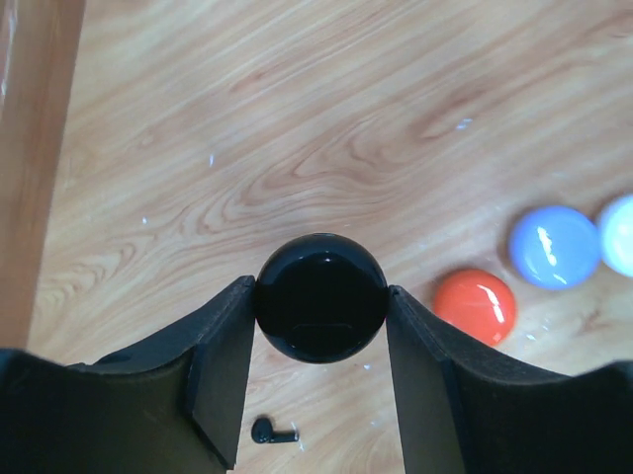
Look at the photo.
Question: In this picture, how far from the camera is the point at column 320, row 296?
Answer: The camera sees the point at column 320, row 296 at a depth of 5.2 inches.

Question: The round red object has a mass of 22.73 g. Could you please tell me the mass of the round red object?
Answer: It is 22.73 g.

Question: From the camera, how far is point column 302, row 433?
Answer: The distance between the lens and point column 302, row 433 is 10.6 inches.

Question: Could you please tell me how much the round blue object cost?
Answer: I'm sorry, but the price of the round blue object can't be told from this photo.

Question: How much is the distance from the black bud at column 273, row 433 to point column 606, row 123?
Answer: From the black bud at column 273, row 433 to point column 606, row 123 it is 11.6 inches.

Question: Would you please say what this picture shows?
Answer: It shows a glossy, round black object between two dark gripper fingers above a wood-grain surface, with a few colourful round objects to the right and a small black item below.

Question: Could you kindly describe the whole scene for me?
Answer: Two dark gripper fingers reach in from the bottom corners, with a shiny, round black object between them. Beneath is a light wood-grain surface with a small black earbud-like item near the bottom, and red, blue and pale round objects on the right. A brown edge runs along the left side, and the surface has some bright reflections.

